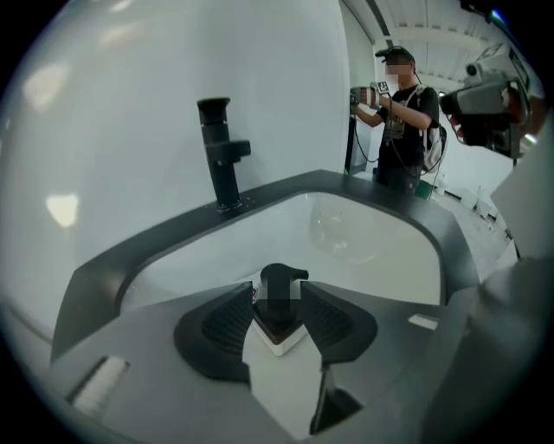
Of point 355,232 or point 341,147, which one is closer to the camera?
point 355,232

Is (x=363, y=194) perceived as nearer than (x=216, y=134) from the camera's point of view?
No

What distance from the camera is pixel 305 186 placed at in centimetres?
34.4

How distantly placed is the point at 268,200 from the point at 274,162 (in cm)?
15.1

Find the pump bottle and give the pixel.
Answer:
[279, 290]

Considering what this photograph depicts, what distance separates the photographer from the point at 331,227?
11.82 inches

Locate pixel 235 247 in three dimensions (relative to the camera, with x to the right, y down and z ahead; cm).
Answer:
(-7.8, 4.9, 22.8)

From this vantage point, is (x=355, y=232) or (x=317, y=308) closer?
(x=317, y=308)

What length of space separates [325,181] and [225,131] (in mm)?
301

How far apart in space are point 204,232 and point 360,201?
0.320 m

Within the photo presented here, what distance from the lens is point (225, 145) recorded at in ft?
0.344

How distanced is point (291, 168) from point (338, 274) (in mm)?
335

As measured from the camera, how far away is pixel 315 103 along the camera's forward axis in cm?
35.6

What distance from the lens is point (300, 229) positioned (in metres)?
0.322

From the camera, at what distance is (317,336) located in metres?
0.071

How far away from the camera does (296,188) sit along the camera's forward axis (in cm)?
33.0

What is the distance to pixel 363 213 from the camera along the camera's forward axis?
0.851 ft

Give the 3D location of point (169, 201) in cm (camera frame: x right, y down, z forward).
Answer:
(-22.0, -3.8, 21.9)
